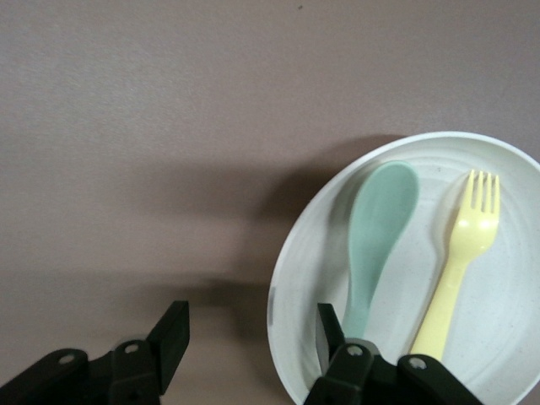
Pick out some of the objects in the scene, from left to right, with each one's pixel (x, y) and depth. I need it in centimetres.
1. green spoon: [386, 202]; 18.6 cm
2. yellow fork: [475, 228]; 19.8 cm
3. white plate: [493, 348]; 22.9 cm

